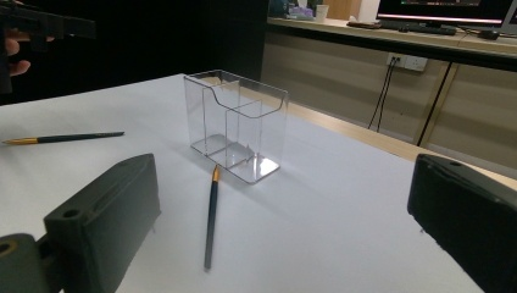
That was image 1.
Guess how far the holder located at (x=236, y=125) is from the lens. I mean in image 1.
approx. 28.6 cm

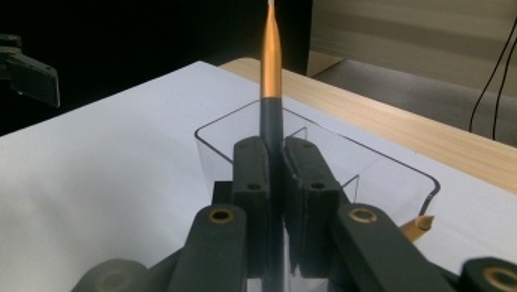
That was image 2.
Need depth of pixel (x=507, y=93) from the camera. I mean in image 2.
approx. 121.9 cm

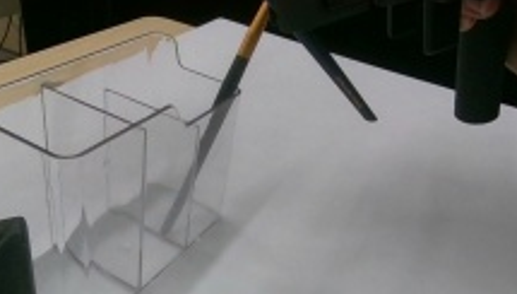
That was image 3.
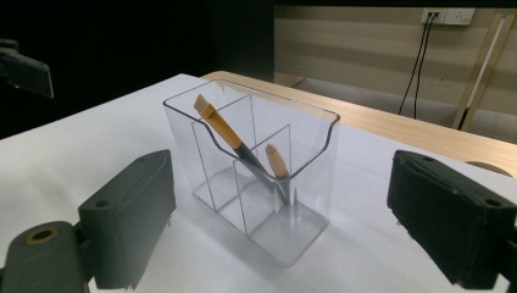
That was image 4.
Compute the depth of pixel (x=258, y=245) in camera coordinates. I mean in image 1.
approx. 23.5 cm

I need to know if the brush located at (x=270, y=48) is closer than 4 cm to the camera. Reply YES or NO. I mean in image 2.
NO

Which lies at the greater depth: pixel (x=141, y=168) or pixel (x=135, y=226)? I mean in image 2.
pixel (x=141, y=168)

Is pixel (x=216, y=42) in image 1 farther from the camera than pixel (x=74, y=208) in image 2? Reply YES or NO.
YES

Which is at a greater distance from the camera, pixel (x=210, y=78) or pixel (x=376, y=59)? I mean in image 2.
pixel (x=376, y=59)

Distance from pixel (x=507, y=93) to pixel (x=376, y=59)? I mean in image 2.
approx. 50.1 cm

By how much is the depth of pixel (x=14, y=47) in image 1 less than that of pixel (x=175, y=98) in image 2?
14.7 cm

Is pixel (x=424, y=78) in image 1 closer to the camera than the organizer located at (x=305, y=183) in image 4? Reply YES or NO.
NO

